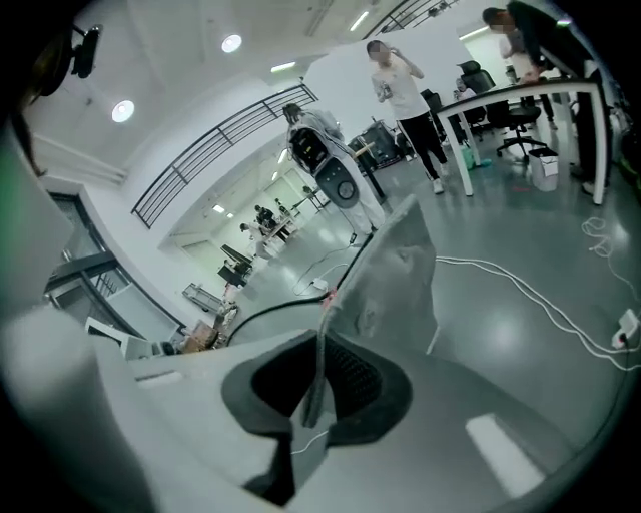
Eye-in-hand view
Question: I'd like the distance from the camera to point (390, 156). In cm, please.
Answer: It's about 301.4 centimetres away.

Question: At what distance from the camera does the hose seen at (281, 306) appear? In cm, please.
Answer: 167.6 centimetres or so.

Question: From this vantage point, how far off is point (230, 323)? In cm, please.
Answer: It's about 236.5 centimetres away.

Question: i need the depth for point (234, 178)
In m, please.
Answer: About 3.744 metres.

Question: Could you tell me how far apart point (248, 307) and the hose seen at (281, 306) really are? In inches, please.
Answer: Just about 43.8 inches.

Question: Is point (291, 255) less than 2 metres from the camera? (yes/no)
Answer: no

